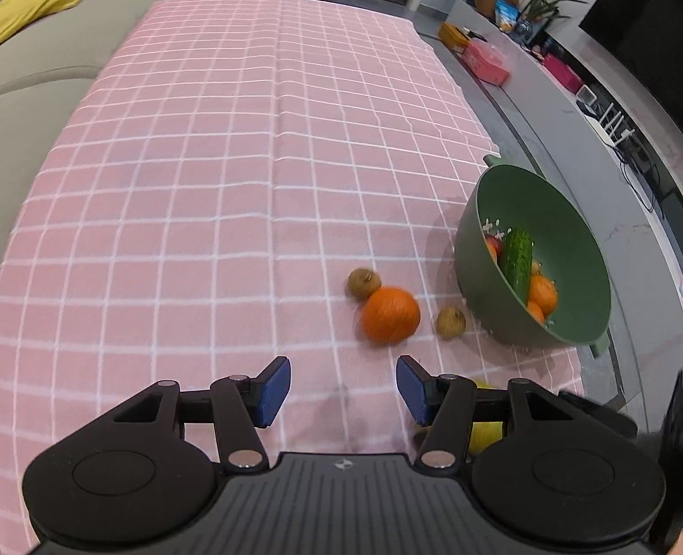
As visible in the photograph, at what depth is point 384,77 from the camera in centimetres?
46.5

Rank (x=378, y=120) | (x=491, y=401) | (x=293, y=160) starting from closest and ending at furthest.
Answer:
1. (x=491, y=401)
2. (x=293, y=160)
3. (x=378, y=120)

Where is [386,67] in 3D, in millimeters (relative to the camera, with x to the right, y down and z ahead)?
(77, -367, 486)

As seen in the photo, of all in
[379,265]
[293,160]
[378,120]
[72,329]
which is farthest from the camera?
[378,120]

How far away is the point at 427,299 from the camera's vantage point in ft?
0.966

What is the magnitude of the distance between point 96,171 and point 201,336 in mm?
221

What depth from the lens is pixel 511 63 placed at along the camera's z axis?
149.0 cm

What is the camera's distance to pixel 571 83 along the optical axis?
1.270 metres

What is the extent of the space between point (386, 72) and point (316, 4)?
1.193 feet

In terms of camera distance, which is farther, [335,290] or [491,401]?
[335,290]

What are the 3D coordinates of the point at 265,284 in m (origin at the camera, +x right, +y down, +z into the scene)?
(-0.061, 0.005, 0.258)

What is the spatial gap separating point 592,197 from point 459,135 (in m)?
1.247

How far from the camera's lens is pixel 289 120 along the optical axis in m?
0.351

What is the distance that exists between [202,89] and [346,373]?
384mm

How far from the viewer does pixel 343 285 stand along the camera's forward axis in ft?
0.908

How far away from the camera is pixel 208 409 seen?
89 millimetres

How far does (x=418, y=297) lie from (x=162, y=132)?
327 mm

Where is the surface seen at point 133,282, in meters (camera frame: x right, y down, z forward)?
(-0.170, 0.003, 0.230)

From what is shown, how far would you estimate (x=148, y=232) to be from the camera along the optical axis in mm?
251

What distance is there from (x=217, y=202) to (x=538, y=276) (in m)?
0.333

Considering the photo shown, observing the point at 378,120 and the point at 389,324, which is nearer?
the point at 389,324

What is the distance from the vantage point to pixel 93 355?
0.195 metres
